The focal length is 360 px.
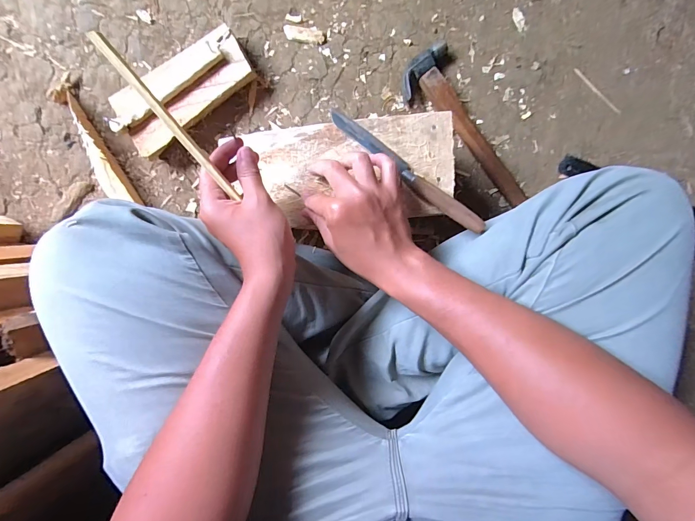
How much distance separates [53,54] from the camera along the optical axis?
518mm

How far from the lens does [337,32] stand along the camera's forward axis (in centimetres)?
52.3

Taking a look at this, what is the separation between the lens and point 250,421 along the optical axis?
289 mm

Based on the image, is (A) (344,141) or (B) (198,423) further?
(A) (344,141)

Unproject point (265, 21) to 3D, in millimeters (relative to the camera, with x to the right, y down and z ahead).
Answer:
(-120, -349, 520)

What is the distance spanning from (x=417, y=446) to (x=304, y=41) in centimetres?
54.6

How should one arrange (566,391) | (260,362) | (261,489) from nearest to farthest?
1. (566,391)
2. (260,362)
3. (261,489)

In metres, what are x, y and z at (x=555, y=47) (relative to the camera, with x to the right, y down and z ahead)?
(0.313, -0.319, 0.533)

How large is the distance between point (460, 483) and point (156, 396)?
282 mm

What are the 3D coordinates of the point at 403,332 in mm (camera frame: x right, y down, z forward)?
(66, 84, 413)

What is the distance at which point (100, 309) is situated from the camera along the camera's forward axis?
1.006 feet

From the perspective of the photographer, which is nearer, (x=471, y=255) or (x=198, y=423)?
(x=198, y=423)

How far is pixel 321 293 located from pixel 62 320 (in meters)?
0.247

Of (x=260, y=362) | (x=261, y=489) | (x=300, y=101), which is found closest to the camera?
(x=260, y=362)

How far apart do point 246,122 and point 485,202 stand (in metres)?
0.383

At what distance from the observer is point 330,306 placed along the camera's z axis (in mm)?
435

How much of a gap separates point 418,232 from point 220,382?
370mm

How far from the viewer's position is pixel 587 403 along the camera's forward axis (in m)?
0.253

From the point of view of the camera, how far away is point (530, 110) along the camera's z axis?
0.534m

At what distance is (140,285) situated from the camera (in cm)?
31.7

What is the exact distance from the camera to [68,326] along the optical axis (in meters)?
0.306

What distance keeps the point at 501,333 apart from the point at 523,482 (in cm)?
13.9

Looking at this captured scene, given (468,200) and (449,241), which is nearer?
(449,241)
